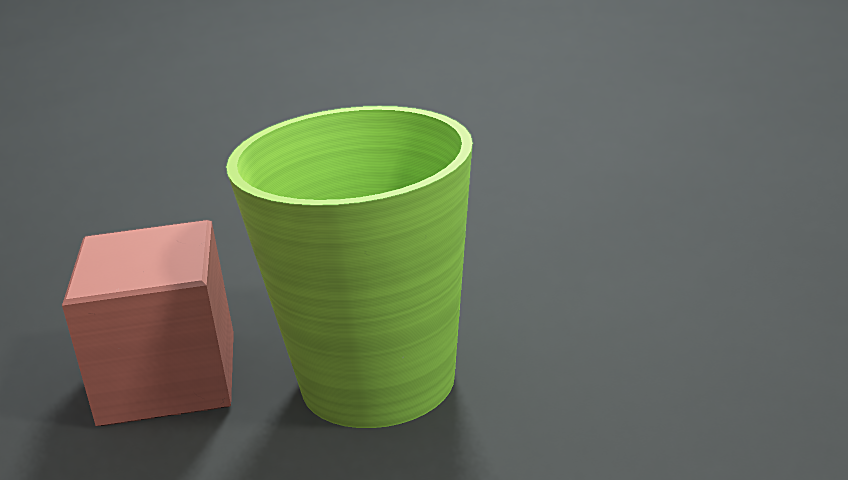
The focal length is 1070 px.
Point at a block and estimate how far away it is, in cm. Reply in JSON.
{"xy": [151, 323], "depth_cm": 32.4}
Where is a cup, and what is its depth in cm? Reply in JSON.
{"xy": [361, 255], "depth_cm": 29.0}
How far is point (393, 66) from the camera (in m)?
0.634
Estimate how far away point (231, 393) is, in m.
0.348
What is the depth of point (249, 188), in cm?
29.4
